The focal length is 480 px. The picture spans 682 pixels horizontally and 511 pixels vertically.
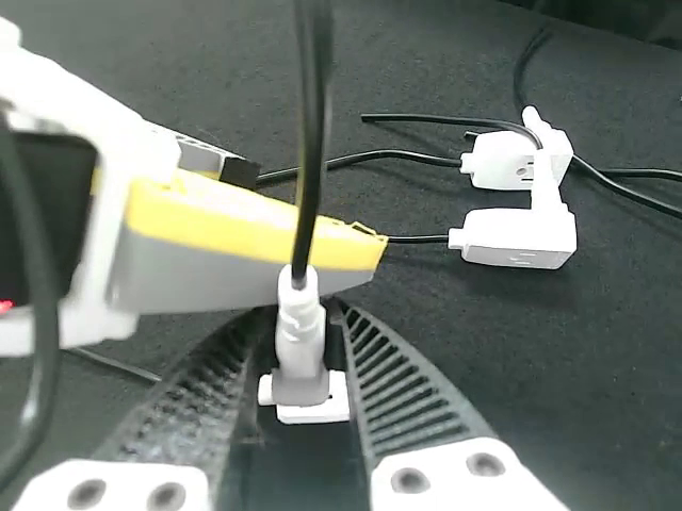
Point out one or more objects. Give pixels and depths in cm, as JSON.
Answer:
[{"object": "white plug", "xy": [299, 377], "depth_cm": 12.5}]

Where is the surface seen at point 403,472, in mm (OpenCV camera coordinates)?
(11, 35, 76)

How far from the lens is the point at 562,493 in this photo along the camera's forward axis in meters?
0.179

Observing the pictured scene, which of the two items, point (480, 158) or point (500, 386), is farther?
point (480, 158)

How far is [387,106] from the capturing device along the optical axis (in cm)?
33.1

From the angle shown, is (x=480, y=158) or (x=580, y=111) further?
(x=580, y=111)

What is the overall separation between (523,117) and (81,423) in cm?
28.6

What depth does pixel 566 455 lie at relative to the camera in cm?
18.7

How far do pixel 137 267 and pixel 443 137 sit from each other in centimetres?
25.2

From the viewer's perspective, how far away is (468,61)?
1.180ft

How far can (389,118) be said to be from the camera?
31.9cm

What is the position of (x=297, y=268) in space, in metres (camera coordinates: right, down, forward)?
(-0.008, 0.004, 0.104)

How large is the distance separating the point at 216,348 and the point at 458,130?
25.0 centimetres

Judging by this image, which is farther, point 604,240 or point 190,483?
point 604,240

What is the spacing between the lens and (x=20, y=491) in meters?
0.189

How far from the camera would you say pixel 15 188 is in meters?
0.079

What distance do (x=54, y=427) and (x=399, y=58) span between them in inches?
12.62

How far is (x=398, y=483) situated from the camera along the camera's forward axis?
0.076 metres
